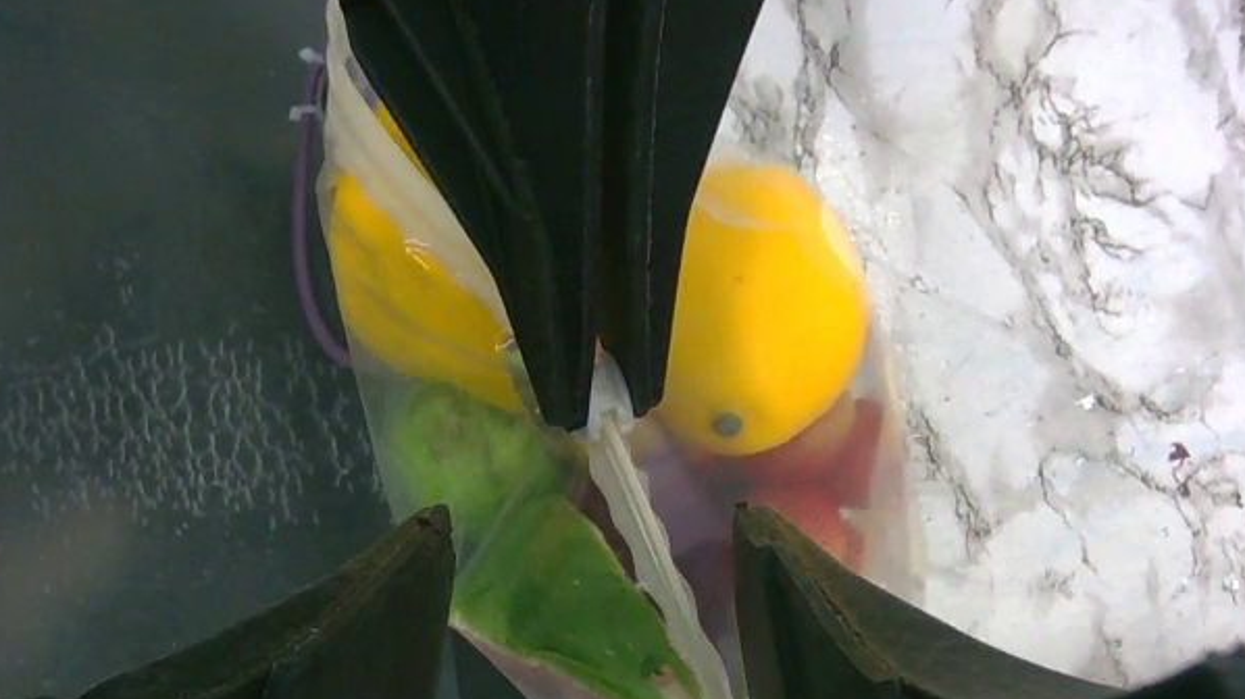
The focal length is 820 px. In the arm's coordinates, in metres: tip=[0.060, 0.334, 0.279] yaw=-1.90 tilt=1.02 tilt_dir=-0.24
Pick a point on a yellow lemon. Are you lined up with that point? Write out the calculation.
Yellow lemon: pixel (773, 294)
Where the gripper would land, going straight down: (599, 522)
Error right in the picture ≈ 0.034 m
Error up in the picture ≈ 0.050 m
Picture right, in the arm's axes = (cos(yaw), sin(yaw)) = (cos(-1.90), sin(-1.90)) = (-0.323, -0.946)
Picture up, in the arm's axes = (-sin(yaw), cos(yaw)) = (0.946, -0.323)
Move = error right × picture right + error up × picture up = 0.034 × (-0.323, -0.946) + 0.050 × (0.946, -0.323) = (0.036, -0.048) m
Goal = tip + move = (0.060, 0.334) + (0.036, -0.048) = (0.096, 0.286) m
Length of the move = √(0.036² + (-0.048)²) = 0.060 m
Lined up (within 0.02 m)? 0.060 ≥ 0.02, so no
